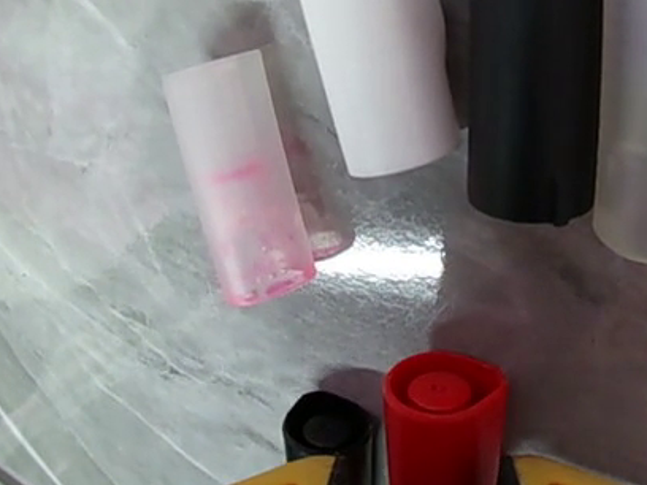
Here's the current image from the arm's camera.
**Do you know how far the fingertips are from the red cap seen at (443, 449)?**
0.8 cm.

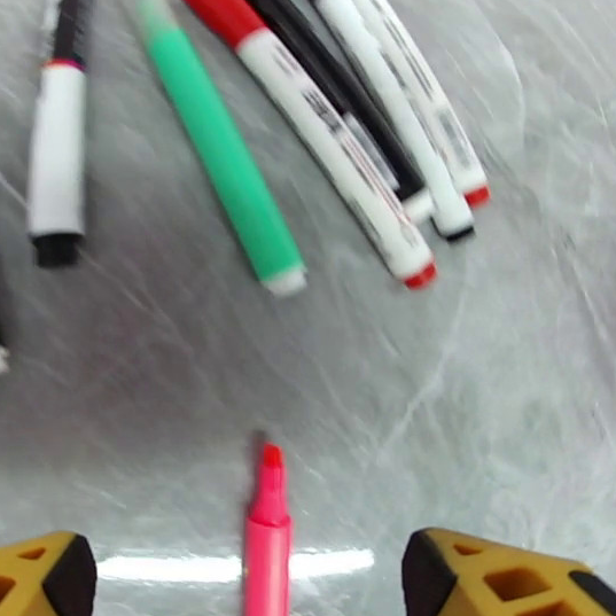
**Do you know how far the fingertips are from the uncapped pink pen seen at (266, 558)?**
6.4 cm.

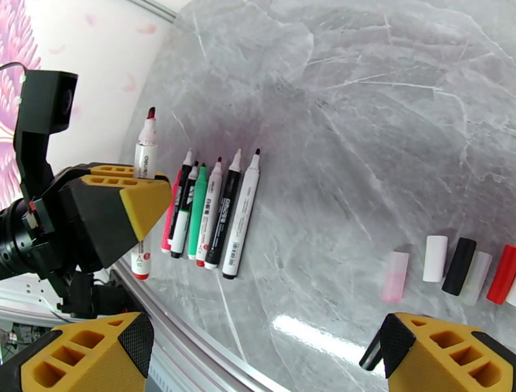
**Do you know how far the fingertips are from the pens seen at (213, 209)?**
23.4 cm.

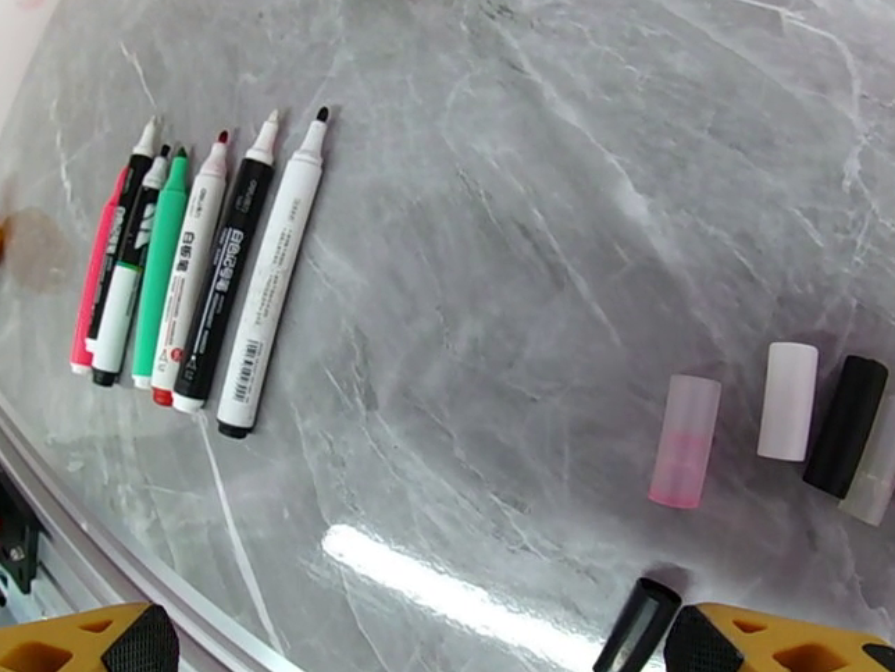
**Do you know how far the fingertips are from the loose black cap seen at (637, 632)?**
8.6 cm.

